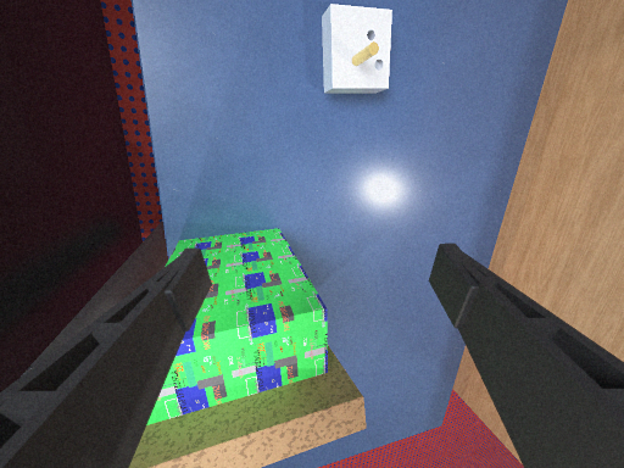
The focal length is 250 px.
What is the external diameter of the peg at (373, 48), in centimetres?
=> 1.2 cm.
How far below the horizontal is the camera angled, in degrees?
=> 64 degrees.
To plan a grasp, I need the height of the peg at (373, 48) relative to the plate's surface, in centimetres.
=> 4.3 cm.
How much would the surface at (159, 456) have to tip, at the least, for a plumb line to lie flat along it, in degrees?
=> 14 degrees.
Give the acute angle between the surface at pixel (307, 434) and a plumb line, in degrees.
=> 76 degrees.
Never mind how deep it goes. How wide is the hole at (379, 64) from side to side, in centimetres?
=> 1.3 cm.
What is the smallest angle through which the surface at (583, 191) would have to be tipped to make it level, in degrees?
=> 90 degrees.
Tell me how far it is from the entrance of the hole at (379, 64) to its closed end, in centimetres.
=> 0.9 cm.
